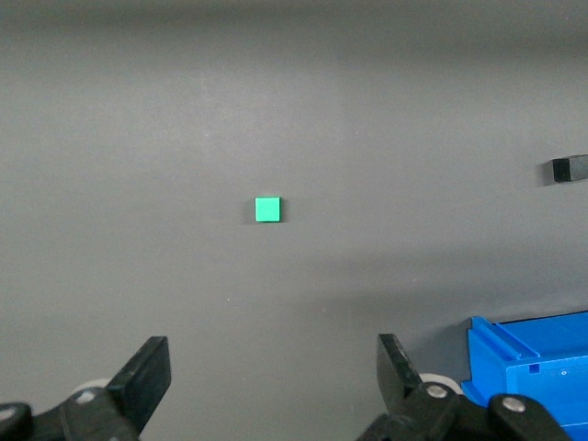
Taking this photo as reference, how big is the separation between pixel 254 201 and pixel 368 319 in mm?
272

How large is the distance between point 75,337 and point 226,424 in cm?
30.1

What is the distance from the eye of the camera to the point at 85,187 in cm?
56.5

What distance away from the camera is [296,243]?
1.893 ft

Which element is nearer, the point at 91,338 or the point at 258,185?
the point at 258,185

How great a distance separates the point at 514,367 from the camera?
45.4 cm

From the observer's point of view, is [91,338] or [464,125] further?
[91,338]

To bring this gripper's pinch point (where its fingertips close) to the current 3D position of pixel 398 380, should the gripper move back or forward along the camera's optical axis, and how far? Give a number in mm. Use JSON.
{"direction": "back", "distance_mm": 47}

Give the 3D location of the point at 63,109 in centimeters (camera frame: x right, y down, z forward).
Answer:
(-36.2, -17.8, 54.8)

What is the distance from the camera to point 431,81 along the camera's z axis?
1.766 feet

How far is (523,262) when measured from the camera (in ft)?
1.894

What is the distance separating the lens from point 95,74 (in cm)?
54.0

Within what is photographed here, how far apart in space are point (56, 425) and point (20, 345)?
0.666m

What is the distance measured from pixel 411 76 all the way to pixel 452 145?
0.123 metres

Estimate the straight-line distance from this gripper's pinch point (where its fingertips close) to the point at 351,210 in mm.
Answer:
424

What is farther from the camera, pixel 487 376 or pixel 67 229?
pixel 67 229

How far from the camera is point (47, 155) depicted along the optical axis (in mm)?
558

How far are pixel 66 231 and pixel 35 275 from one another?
94mm

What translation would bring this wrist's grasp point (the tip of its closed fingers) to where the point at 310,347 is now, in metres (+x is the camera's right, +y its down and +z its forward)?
(0.034, 0.147, 0.438)

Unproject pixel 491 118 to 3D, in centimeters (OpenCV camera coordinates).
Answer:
(30.0, -16.4, 54.5)

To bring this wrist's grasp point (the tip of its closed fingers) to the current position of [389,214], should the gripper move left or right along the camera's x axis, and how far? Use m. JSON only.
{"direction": "right", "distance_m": 0.157}

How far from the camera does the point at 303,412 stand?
62.0cm

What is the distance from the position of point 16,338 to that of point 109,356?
0.160m

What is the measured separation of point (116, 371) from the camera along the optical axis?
2.006 feet

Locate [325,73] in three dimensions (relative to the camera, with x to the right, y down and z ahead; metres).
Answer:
(0.044, -0.228, 0.538)
